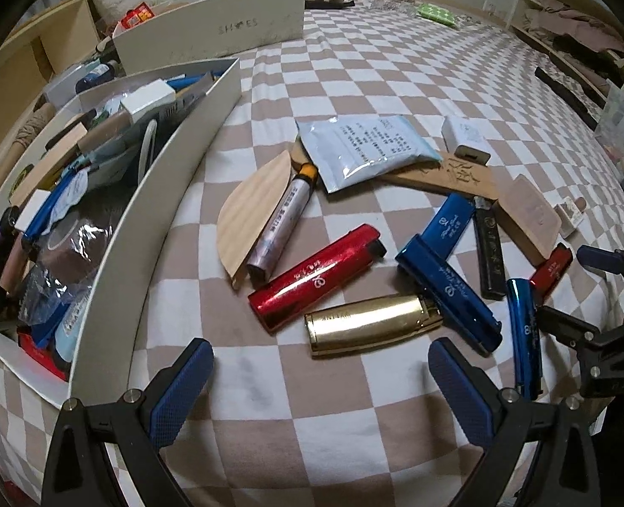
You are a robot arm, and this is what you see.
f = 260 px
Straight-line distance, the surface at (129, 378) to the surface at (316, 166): 16.8 centimeters.
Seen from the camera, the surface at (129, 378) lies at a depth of 10.3 centimeters.
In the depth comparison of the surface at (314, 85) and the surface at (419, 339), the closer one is the surface at (419, 339).
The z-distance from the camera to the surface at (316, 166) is 15.9 centimeters.
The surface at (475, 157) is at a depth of 17.6 centimeters.
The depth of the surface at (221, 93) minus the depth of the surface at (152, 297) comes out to 5.4 centimeters.
